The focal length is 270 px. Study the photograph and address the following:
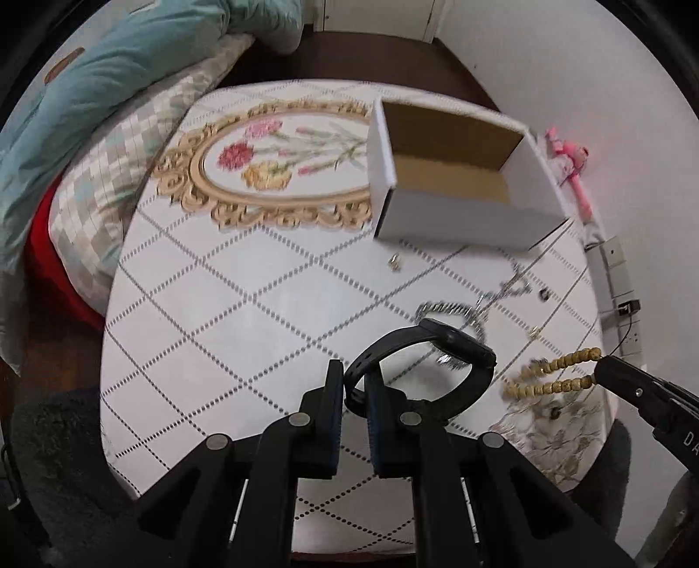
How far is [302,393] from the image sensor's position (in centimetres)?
18.7

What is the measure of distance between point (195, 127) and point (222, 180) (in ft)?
0.43

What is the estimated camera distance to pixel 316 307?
20.7 centimetres

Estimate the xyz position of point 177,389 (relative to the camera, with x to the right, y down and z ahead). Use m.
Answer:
(-0.141, 0.074, 0.176)

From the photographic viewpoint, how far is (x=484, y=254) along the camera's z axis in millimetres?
237

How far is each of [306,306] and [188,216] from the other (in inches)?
6.04

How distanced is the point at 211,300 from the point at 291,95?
299 mm

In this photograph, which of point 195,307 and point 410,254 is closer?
point 195,307

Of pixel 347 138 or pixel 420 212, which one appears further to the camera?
pixel 347 138

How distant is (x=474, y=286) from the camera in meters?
0.23

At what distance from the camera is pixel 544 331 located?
21.9 centimetres

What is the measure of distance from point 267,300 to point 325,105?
26.8 centimetres

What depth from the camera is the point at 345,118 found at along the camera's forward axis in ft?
0.91

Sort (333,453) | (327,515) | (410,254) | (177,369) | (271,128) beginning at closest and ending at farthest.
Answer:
(333,453) < (327,515) < (177,369) < (410,254) < (271,128)

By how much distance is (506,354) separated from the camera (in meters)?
0.21

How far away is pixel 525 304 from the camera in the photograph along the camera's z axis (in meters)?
0.23

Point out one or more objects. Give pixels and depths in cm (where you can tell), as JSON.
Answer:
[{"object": "black watch", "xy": [455, 345], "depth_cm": 12.4}, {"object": "bracelet", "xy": [551, 376]}, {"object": "counter", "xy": [219, 305], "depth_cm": 20.0}]

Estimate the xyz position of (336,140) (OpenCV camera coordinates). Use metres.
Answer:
(-0.017, -0.175, 0.264)
